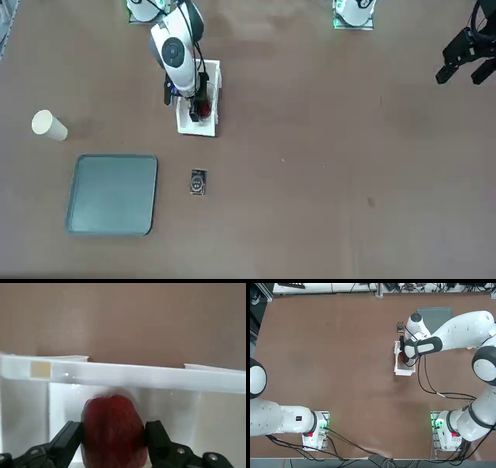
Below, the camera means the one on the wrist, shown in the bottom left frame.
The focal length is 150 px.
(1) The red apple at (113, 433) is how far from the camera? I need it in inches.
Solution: 4.5 in
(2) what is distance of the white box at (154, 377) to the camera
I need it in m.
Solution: 0.078 m
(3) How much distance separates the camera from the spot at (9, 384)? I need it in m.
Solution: 0.127 m
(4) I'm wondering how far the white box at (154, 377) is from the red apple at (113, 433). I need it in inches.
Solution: 2.4 in
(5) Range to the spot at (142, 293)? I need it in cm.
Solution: 17.3 cm
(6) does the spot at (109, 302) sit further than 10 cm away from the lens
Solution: Yes
